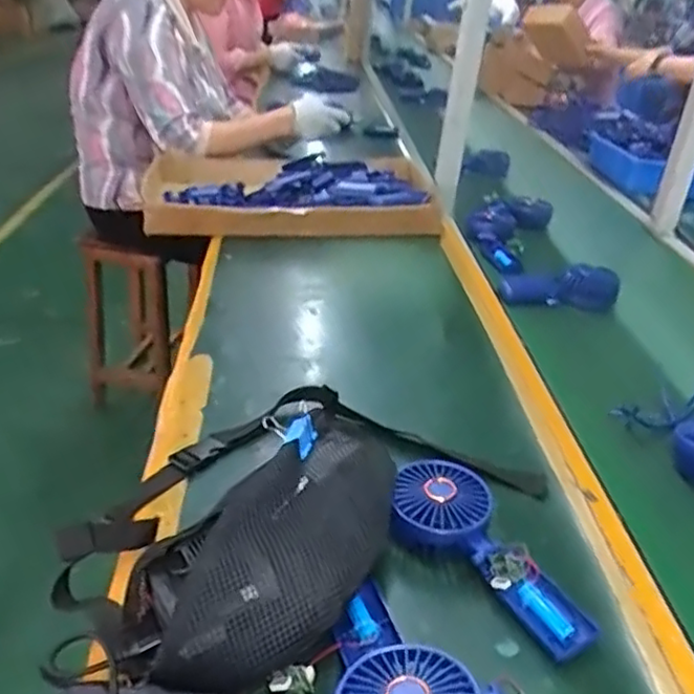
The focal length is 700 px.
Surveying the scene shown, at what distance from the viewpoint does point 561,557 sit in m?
0.575

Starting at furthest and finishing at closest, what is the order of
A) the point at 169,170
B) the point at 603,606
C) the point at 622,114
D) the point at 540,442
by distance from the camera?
the point at 622,114 > the point at 169,170 > the point at 540,442 > the point at 603,606

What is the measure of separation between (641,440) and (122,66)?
4.007 feet

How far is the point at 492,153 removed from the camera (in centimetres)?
172.5

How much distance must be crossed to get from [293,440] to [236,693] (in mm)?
201

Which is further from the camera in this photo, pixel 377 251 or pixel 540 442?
pixel 377 251

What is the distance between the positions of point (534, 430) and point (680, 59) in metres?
2.075

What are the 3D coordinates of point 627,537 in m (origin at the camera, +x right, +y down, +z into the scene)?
(0.249, 0.169, 0.618)

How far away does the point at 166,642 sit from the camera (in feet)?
1.481

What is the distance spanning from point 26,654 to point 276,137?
1141 millimetres

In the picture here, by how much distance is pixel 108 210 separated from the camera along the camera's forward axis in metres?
1.582

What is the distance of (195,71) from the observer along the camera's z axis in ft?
4.999

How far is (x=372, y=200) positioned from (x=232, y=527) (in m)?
0.874

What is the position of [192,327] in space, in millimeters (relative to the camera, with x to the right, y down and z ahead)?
(-197, -25, 886)

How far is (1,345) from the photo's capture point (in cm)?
239.8

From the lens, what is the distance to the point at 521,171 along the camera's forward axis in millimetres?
1721

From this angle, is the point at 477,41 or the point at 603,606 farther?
the point at 477,41

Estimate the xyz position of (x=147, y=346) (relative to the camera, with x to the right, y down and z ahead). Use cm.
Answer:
(-61.1, -0.2, 213.2)

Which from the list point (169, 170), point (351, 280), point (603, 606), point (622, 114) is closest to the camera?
point (603, 606)

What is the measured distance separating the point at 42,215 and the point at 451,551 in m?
2.497

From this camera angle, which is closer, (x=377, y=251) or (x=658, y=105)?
(x=377, y=251)

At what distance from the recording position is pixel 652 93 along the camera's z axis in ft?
7.720

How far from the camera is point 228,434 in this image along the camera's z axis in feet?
2.265
